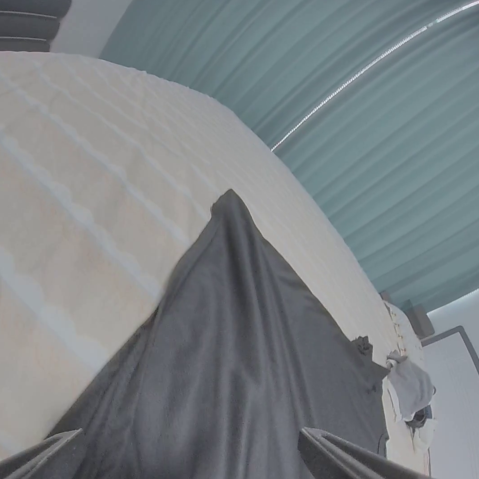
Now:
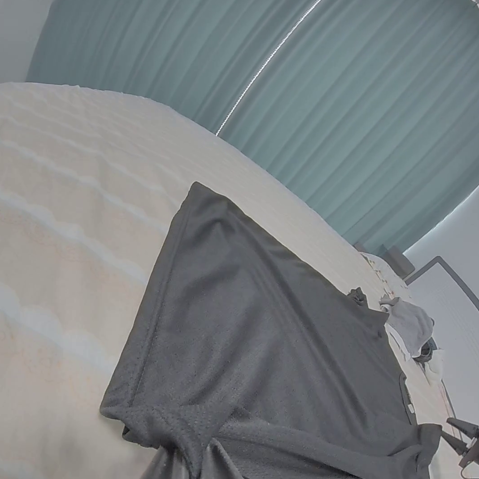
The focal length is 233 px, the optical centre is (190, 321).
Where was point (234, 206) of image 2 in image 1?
[253, 224]
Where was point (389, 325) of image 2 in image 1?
[388, 381]
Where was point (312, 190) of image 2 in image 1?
[353, 228]
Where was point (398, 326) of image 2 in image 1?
[397, 385]
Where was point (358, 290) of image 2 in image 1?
[365, 338]
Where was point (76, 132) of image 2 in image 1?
[125, 119]
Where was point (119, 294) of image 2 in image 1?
[106, 283]
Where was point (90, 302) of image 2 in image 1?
[77, 283]
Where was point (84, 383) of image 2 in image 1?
[47, 353]
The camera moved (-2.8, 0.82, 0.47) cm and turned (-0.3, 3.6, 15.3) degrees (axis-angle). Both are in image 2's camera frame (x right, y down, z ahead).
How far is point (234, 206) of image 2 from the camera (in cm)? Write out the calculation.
In image 1: (253, 224)
Lens distortion: too large to triangulate
Depth by eye: about 33.0 cm
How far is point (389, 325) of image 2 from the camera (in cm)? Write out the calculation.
In image 1: (388, 381)
Lens distortion: too large to triangulate
Depth by eye: about 60.6 cm
